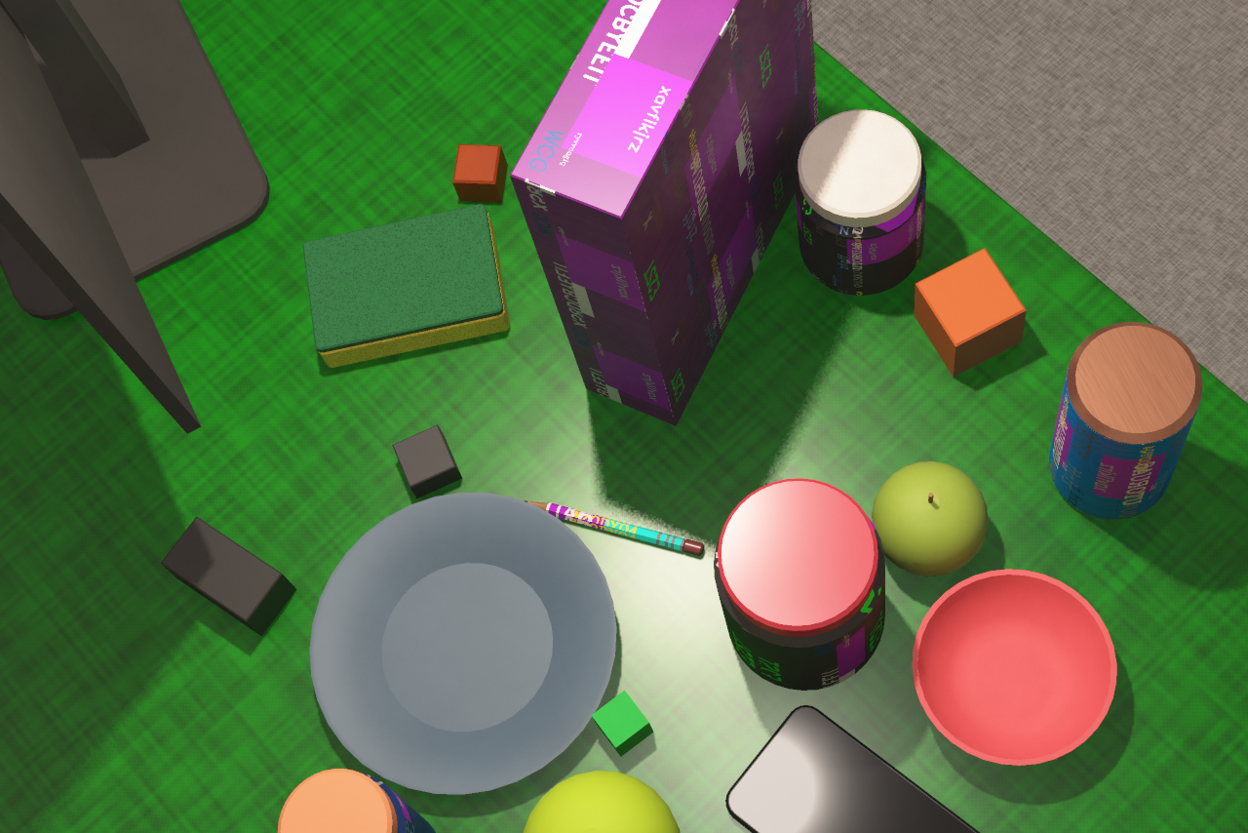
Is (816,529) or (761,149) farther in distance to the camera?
(761,149)

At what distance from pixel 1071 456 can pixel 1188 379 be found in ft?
0.262

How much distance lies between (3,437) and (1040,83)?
45.63 inches

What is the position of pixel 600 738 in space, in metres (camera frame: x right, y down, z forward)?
(-0.013, 0.174, 1.072)

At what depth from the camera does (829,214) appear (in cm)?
106.9

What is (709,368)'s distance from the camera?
45.11 inches

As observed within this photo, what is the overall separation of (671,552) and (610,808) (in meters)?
0.174

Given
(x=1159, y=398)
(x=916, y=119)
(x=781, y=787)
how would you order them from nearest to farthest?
(x=1159, y=398)
(x=781, y=787)
(x=916, y=119)

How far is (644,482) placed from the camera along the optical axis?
1.124 meters

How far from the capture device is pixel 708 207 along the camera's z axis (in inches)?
40.24

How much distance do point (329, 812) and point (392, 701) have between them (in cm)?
13.7

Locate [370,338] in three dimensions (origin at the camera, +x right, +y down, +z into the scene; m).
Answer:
(-0.146, -0.045, 1.148)

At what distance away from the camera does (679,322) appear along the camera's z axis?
3.462 ft

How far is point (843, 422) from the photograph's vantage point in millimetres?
1123

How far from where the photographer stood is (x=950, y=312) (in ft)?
3.584

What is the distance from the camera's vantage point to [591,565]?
109.0cm

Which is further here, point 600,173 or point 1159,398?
point 1159,398
